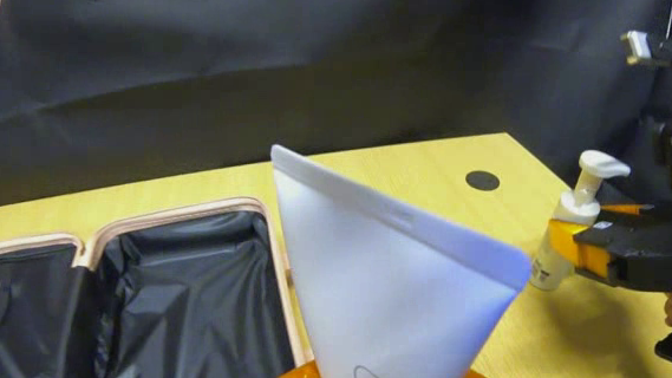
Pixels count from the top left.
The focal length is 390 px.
[request] Report the depth value at the suitcase located at (x=118, y=318). Give it in centimeters.
[reply] 32.2 centimeters
[request] what is distance of the bottle located at (x=579, y=212) to the camera
Give it in centimeters.
[reply] 18.7 centimeters
[request] distance from camera to the table located at (x=449, y=176) (centimeters)?
[reply] 52.3 centimeters
[request] Pick the nearer of the spot at (x=641, y=10) and the spot at (x=227, y=353).
[reply] the spot at (x=227, y=353)
[request] distance camera the spot at (x=633, y=136)
Give it in centimeters.
[reply] 61.0 centimeters
[request] the depth at the spot at (x=402, y=19) (centimeters)?
[reply] 46.5 centimeters
[request] At what distance from the camera does the spot at (x=79, y=183) appear (centimeters)?
[reply] 51.9 centimeters
